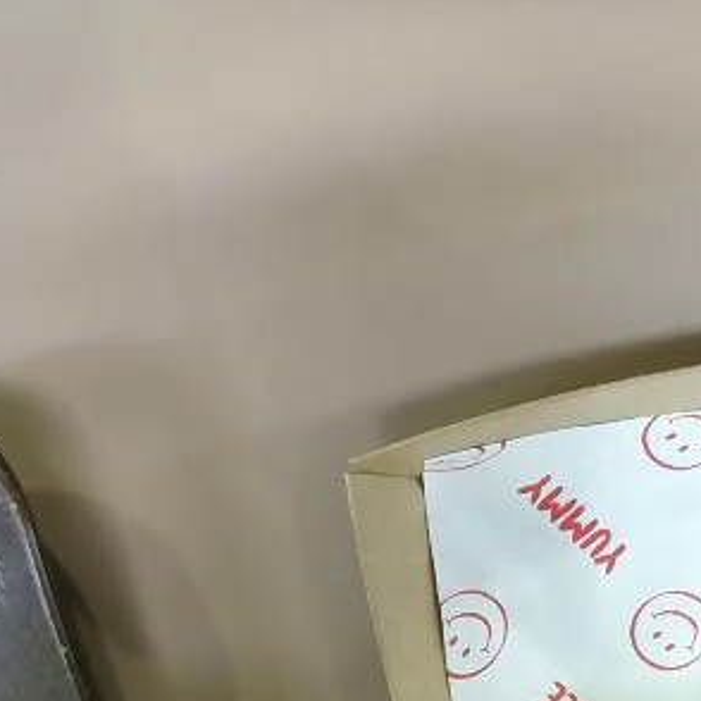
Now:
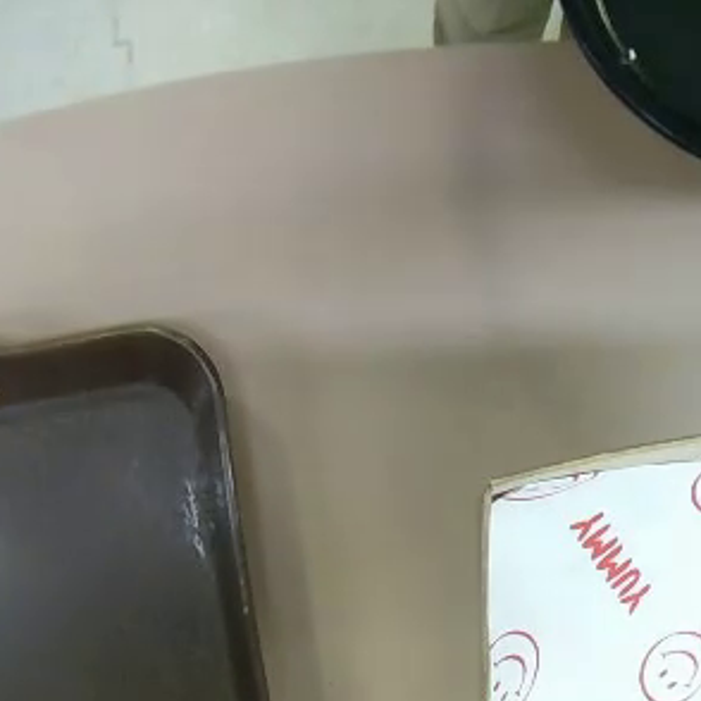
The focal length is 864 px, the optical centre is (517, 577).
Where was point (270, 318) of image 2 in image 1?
[129, 347]
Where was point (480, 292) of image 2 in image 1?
[507, 240]
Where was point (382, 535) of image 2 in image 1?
out of view
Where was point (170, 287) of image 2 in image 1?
out of view
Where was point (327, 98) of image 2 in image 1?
out of view
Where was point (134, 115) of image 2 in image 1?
out of view
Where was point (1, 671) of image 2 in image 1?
out of view
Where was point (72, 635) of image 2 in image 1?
out of view
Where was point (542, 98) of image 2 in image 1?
out of view
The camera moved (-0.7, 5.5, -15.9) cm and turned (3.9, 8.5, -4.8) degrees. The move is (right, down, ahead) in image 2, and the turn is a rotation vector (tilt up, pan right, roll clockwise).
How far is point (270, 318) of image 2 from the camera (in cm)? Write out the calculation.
In image 1: (129, 347)
Lens distortion: too large to triangulate
Depth by eye ~ 31.4 cm
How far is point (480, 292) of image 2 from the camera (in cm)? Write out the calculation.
In image 1: (507, 240)
Lens distortion: too large to triangulate
Depth by eye ~ 32.2 cm
